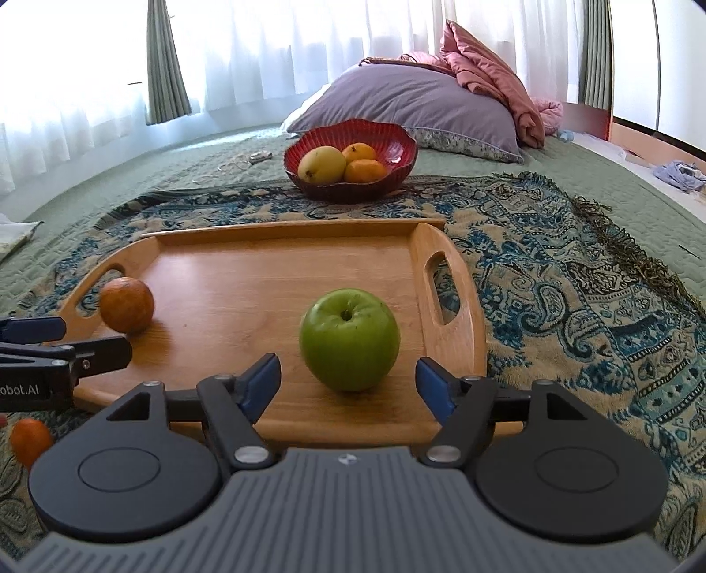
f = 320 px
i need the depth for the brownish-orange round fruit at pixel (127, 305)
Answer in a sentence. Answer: The estimated depth of the brownish-orange round fruit at pixel (127, 305) from the camera is 21.7 cm.
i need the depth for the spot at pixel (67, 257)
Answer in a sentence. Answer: The estimated depth of the spot at pixel (67, 257) from the camera is 40.2 cm.
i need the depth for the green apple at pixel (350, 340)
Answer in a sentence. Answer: The estimated depth of the green apple at pixel (350, 340) from the camera is 16.7 cm.
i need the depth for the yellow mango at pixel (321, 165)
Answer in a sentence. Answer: The estimated depth of the yellow mango at pixel (321, 165) from the camera is 46.3 cm.
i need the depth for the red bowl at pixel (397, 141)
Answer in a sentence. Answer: The estimated depth of the red bowl at pixel (397, 141) from the camera is 52.0 cm.
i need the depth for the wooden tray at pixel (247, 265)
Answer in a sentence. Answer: The estimated depth of the wooden tray at pixel (247, 265) from the camera is 32.2 cm.
